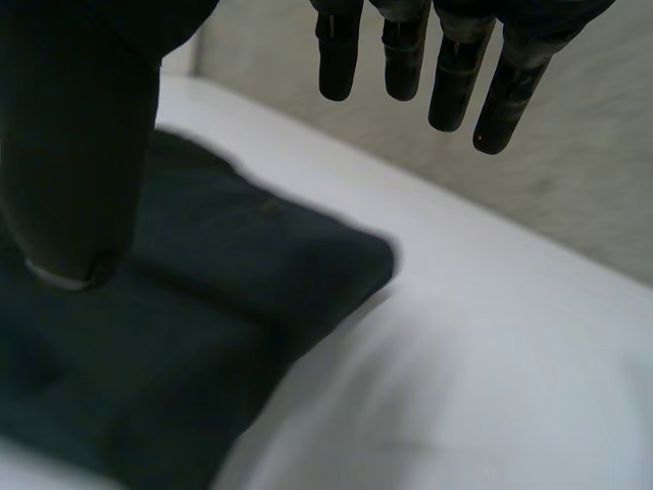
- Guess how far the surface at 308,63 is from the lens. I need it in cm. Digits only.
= 77.3
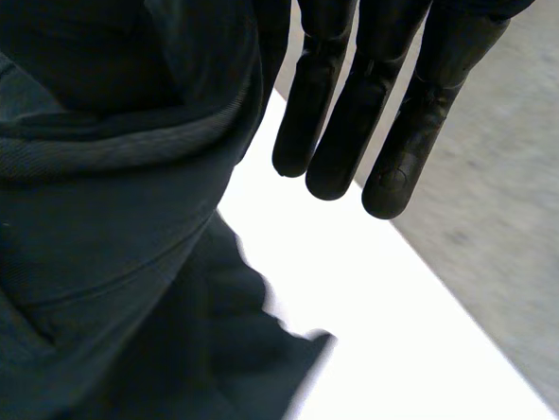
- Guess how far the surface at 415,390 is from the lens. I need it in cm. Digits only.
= 41.1
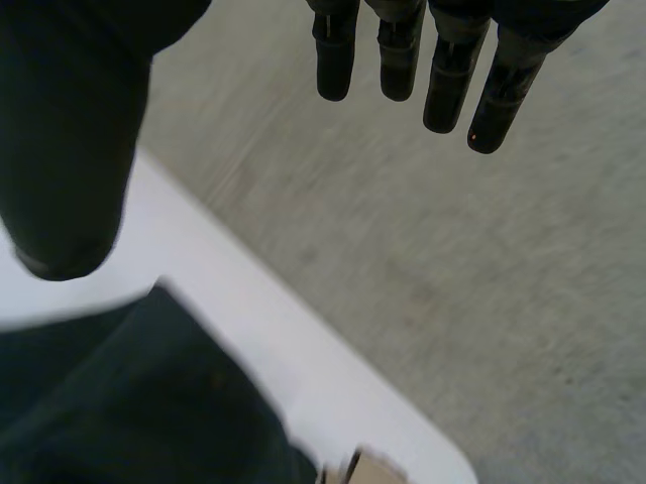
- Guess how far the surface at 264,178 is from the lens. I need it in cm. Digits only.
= 70.3
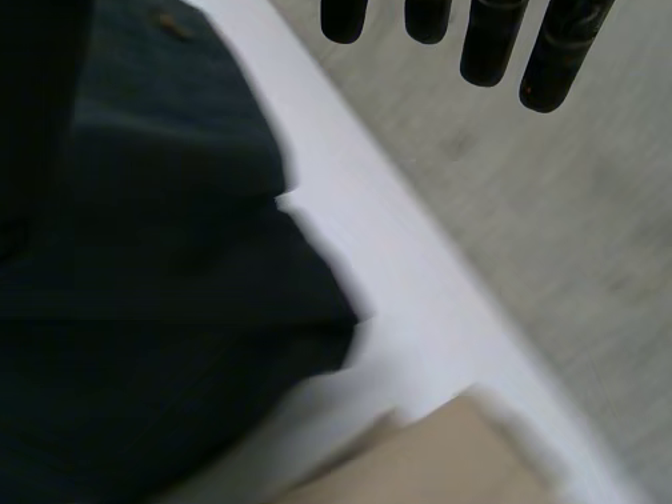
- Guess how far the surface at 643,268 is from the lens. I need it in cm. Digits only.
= 46.5
